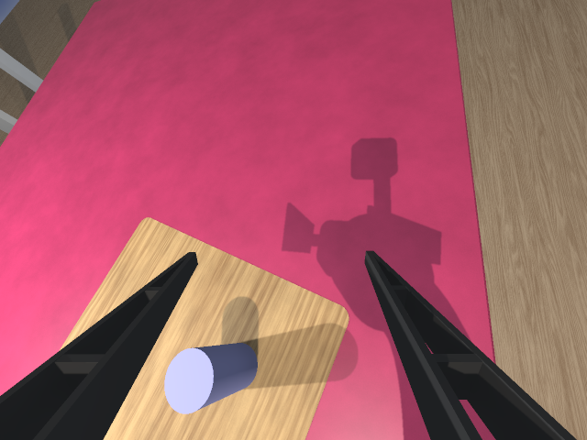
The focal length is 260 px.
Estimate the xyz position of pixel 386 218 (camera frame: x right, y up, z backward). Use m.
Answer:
(0.093, 0.001, -0.254)

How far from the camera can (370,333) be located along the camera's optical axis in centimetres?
22.1

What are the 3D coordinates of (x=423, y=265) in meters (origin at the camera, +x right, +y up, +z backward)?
(0.116, -0.041, -0.229)

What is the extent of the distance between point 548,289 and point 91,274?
3.429 ft

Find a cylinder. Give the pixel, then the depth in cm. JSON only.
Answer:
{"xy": [208, 375], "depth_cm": 17.3}

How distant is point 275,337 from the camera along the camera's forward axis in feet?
0.791

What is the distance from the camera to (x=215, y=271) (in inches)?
11.25

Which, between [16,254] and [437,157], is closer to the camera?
[437,157]

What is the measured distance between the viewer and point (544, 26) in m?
1.017

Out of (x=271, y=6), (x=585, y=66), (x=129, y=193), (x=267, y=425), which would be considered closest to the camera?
(x=267, y=425)

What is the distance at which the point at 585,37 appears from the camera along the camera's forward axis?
95.0 cm

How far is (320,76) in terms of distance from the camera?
1.167ft

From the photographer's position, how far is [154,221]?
13.42 inches

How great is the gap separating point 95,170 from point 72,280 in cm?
18.4

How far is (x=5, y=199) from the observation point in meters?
0.466

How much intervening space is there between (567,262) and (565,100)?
1.926 ft

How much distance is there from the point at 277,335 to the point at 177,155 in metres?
0.292

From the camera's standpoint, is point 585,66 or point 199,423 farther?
point 585,66
